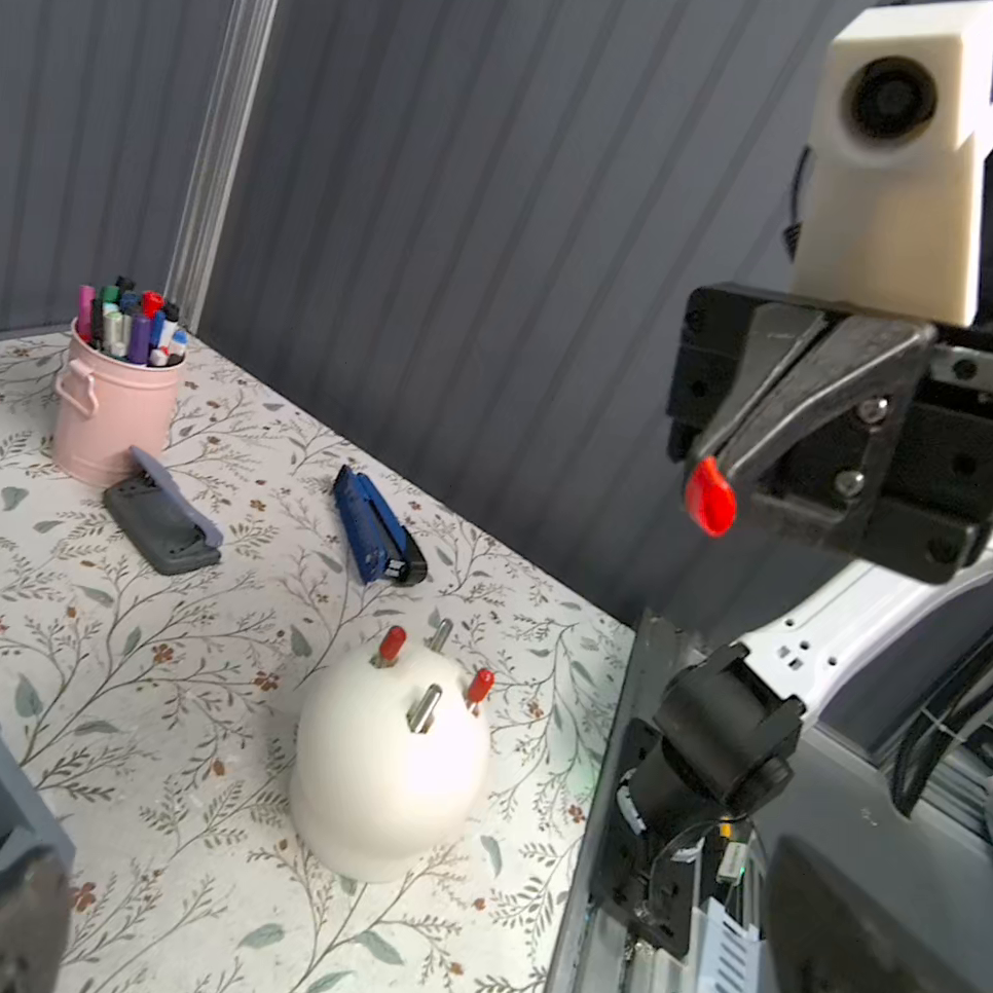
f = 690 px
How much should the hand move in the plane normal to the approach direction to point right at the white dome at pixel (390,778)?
8 mm left and 213 mm down.
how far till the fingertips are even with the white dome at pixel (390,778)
205 mm.
